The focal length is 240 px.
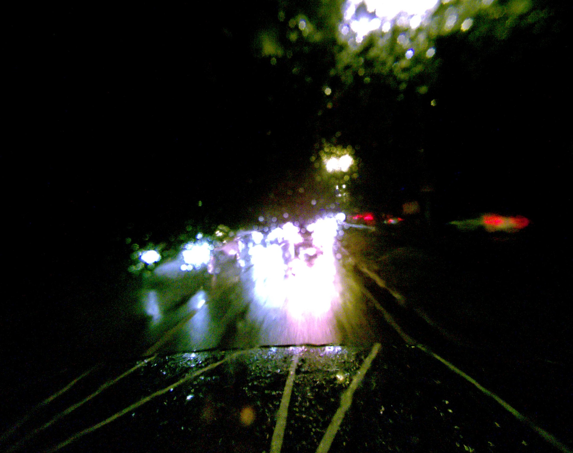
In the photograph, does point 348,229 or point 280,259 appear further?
point 348,229

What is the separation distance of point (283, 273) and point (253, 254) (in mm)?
5603

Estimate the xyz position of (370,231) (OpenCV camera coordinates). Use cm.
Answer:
(584, 33, 1614)

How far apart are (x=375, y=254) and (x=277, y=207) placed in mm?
60203

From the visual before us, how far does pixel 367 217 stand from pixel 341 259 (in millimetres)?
58010

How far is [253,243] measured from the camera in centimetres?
2033

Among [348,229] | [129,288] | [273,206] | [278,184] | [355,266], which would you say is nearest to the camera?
[129,288]

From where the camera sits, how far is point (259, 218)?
62.7 m

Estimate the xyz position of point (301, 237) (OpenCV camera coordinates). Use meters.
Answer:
(0.79, 0.58, 12.03)

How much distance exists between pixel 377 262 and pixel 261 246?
11212mm

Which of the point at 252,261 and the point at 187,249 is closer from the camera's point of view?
the point at 187,249

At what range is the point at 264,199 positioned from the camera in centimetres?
5728

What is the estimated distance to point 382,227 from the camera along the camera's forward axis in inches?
501

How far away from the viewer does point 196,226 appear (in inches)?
1145

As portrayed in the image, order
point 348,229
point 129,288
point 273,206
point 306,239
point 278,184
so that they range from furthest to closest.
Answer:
point 278,184, point 273,206, point 348,229, point 306,239, point 129,288

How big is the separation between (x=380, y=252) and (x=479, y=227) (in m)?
9.85

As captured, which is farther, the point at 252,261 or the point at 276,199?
the point at 276,199

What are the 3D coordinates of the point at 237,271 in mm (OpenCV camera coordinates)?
(-1714, 1584, 8419)

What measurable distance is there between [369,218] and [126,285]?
62962mm

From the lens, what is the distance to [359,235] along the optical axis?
57.8 ft

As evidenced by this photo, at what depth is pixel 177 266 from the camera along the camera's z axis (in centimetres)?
695

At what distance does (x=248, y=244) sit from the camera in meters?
20.1

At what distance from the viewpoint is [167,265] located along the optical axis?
6.93m
